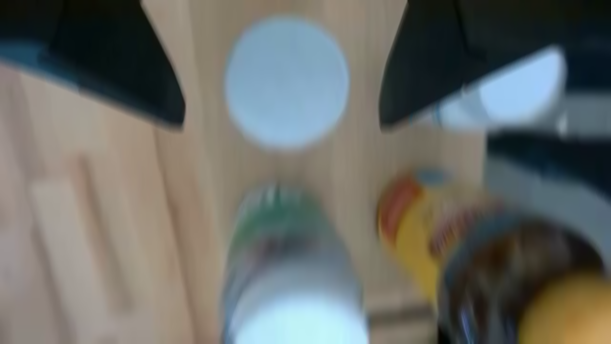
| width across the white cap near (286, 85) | 4.1 cm. |
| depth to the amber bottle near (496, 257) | 12.7 cm. |
